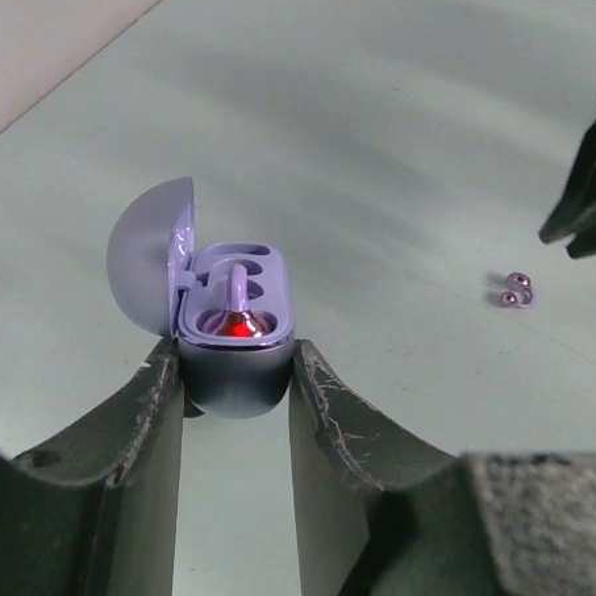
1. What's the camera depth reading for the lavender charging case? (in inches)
4.9 inches
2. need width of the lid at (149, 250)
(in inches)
0.7 inches
